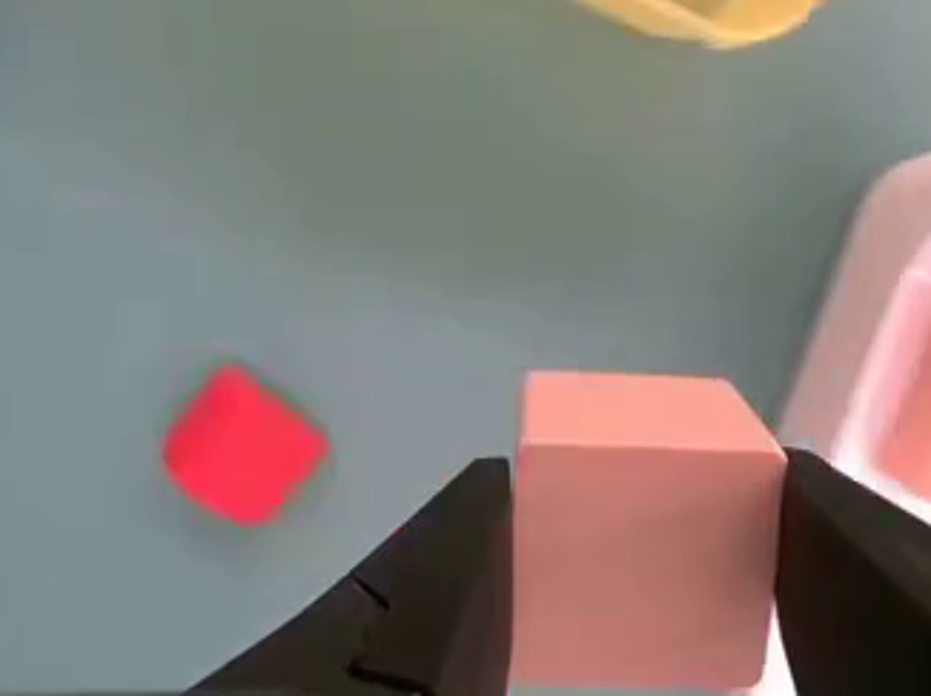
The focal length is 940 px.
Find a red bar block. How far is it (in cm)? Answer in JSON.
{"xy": [244, 451], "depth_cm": 26.9}
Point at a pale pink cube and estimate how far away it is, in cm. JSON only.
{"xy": [651, 456], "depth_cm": 10.2}
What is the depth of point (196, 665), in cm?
29.3
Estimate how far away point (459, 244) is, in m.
0.28
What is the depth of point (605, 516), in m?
0.10
